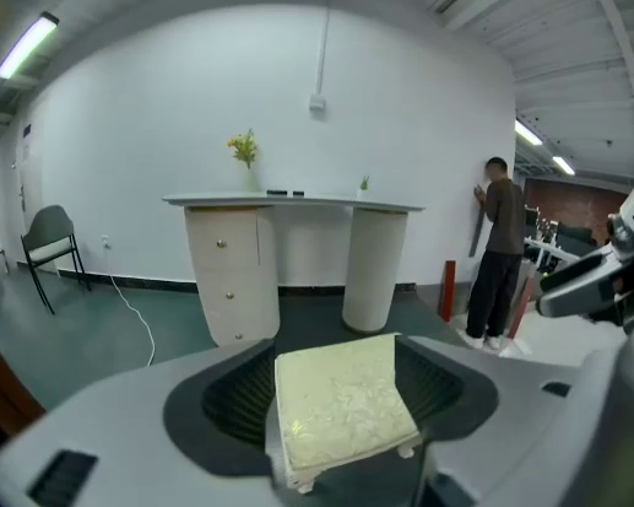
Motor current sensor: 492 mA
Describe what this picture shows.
A wide-angle view of a room with a white desk against a wall, a small stool in front of it, a chair to the left and a person standing at the right.
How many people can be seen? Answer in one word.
One
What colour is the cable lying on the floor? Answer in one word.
White
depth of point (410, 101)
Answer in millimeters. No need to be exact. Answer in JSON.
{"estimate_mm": 993}
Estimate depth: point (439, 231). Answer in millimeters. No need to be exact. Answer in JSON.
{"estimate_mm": 1343}
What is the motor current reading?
The motor current reading is 492 mA.
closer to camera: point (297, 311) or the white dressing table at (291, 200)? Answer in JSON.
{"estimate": "white dressing table at (291, 200)"}
